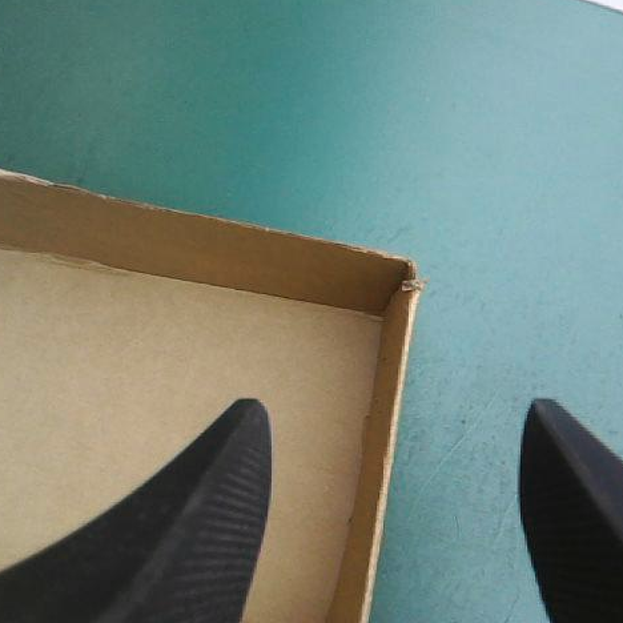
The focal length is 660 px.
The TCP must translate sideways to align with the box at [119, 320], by 15.9 cm left.
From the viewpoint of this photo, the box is 38.8 cm away.
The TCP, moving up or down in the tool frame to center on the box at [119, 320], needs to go 9.0 cm down.
